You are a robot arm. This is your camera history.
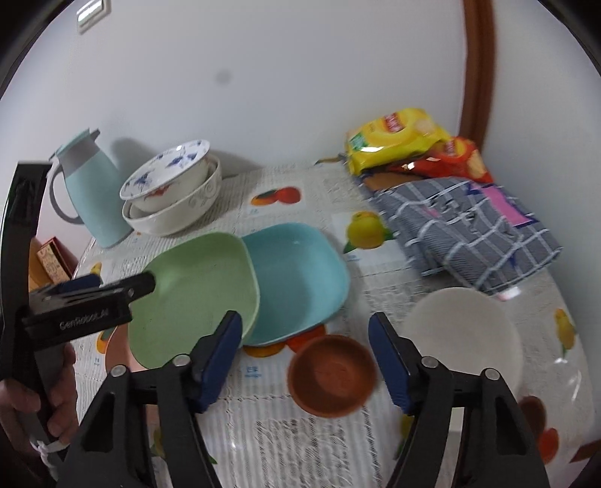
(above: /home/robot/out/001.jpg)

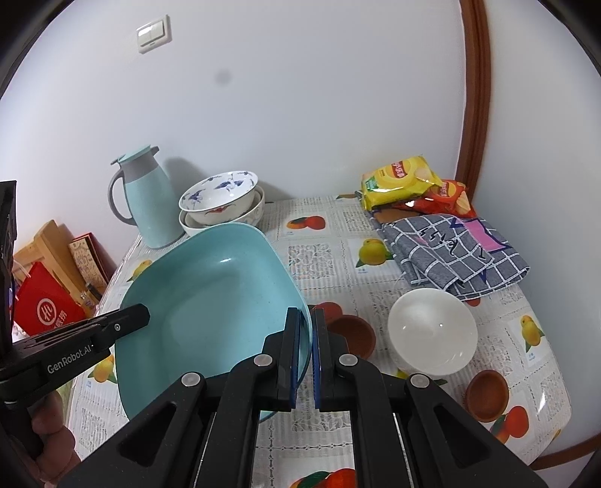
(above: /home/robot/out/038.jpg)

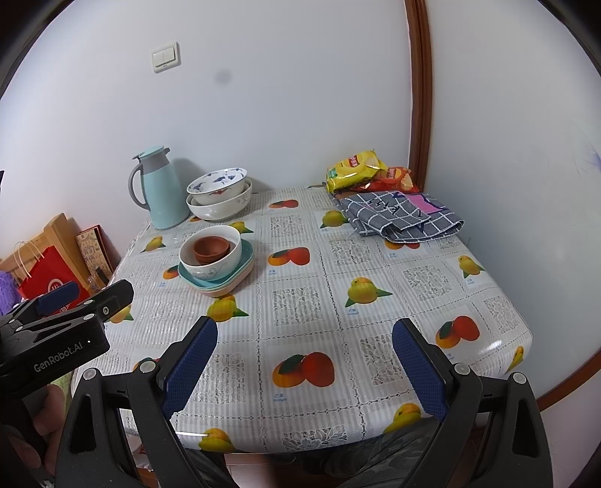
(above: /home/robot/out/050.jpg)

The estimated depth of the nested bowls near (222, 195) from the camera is 54.8 cm.
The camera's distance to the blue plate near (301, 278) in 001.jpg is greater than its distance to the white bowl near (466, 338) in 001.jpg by 8.7 cm.
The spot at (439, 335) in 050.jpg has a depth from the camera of 29.9 cm.
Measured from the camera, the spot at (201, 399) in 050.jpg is 24.8 cm away.
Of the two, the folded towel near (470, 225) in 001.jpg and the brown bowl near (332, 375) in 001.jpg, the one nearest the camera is the brown bowl.
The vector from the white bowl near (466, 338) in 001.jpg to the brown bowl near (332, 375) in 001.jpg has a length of 13.1 cm.
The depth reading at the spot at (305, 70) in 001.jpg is 32.8 cm.
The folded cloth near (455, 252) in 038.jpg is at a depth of 35.5 cm.
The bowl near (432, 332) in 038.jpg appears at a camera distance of 26.7 cm.
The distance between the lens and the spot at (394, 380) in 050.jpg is 25.9 cm.
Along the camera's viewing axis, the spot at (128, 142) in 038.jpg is 42.1 cm out.
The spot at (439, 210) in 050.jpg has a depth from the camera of 50.5 cm.
